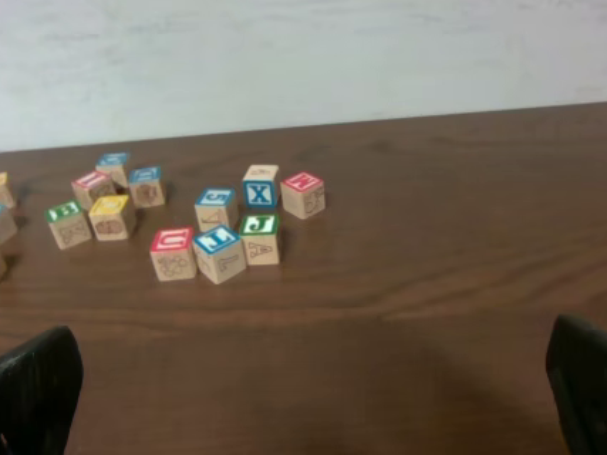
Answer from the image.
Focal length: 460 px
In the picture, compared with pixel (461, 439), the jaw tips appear higher.
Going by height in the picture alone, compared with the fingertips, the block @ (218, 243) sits higher.
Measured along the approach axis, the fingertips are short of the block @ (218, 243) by 0.239 m.
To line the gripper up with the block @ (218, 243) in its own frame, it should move 0.068 m to the left and 0.111 m down.
